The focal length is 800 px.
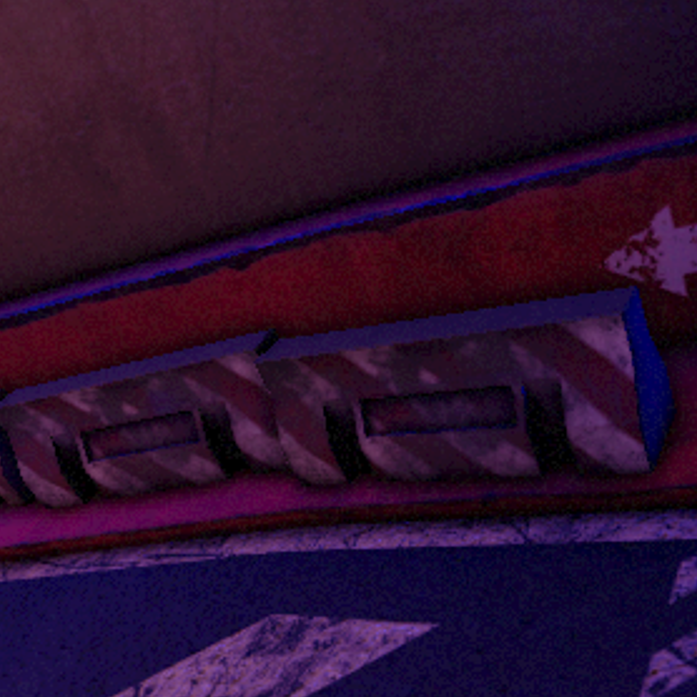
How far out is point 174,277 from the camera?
22.7 feet

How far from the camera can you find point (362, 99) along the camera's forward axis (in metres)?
6.19

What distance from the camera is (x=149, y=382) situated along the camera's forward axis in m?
6.13

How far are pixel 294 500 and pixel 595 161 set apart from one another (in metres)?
2.89

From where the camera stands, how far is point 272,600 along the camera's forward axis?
4722 mm

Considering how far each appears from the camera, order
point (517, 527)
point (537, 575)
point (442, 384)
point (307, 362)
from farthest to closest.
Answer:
point (307, 362) → point (442, 384) → point (517, 527) → point (537, 575)

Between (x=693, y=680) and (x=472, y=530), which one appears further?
(x=472, y=530)

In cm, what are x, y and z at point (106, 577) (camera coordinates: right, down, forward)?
(-164, 163, 584)

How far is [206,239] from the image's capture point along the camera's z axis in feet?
24.1

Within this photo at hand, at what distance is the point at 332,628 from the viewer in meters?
4.24

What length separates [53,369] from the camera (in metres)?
7.96

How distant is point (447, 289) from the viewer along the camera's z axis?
5908 mm

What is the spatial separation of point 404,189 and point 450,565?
313cm

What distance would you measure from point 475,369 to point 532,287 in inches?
51.8

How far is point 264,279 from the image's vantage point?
21.6ft

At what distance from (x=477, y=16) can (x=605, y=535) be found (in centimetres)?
346

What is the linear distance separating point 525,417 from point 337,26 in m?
3.17

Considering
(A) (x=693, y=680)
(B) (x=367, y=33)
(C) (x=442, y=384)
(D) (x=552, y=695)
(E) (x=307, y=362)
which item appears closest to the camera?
(A) (x=693, y=680)

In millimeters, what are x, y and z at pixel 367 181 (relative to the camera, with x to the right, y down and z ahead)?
(203, -1208, 6490)

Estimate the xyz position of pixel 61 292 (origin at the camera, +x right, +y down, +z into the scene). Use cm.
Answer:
(-241, -40, 790)

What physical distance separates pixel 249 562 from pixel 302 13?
3.73 metres

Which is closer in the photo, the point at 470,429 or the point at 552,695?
the point at 552,695

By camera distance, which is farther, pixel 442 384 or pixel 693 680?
pixel 442 384
